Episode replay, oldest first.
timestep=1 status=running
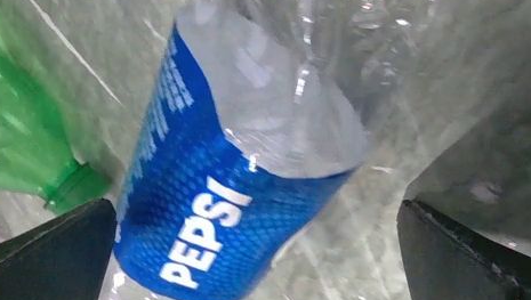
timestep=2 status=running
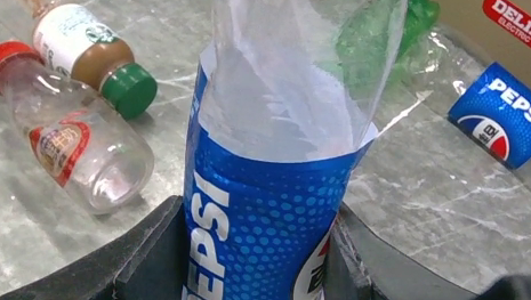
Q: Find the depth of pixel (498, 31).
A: about 19 inches
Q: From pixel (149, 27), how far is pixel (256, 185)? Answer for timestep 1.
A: about 4 inches
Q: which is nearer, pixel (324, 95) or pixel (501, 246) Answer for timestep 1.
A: pixel (501, 246)
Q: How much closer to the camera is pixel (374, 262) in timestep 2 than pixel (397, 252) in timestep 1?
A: 3 inches
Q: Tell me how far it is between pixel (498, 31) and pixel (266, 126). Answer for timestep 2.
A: about 17 inches
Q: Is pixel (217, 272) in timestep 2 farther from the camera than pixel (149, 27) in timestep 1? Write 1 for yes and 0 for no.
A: 0
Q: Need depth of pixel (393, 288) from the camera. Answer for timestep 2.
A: about 3 inches
